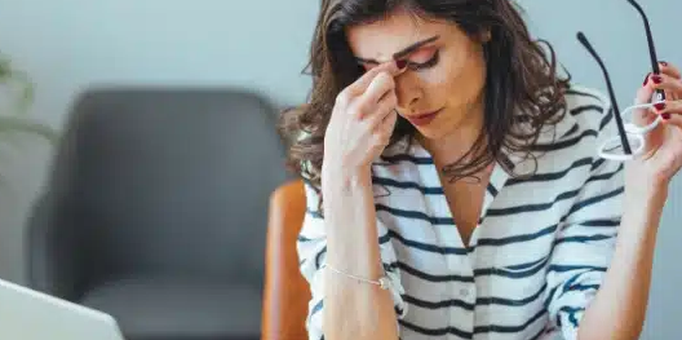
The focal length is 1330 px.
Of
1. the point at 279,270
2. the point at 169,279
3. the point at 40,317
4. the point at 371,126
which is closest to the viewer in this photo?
the point at 40,317

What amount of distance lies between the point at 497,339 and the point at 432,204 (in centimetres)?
20

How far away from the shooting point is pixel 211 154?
321cm

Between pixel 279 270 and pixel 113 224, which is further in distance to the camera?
pixel 113 224

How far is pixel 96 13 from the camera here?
3.28m

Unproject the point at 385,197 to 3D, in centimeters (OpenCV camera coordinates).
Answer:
(6, 3, 170)

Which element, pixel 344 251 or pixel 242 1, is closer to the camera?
pixel 344 251

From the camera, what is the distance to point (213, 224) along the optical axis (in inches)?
126

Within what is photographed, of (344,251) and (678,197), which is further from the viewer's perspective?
(678,197)

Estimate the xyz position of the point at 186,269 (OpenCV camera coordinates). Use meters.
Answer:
(-0.37, 0.24, 3.18)

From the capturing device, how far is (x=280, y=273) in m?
1.82

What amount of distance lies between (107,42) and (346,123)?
72.9 inches

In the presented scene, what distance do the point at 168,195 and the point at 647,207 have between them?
1.81 meters

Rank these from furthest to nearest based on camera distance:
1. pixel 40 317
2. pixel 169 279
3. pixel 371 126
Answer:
1. pixel 169 279
2. pixel 371 126
3. pixel 40 317

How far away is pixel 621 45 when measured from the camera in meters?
3.12

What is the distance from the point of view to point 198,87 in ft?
10.7

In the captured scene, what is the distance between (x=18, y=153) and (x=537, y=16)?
1.33 m

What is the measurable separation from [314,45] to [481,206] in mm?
303

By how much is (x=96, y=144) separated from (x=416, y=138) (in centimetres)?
163

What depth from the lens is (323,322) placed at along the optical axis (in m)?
1.56

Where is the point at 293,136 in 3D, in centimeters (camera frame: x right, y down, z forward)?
(-11, -8, 300)

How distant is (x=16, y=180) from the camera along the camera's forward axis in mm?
3346

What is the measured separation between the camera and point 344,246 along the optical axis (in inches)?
60.8
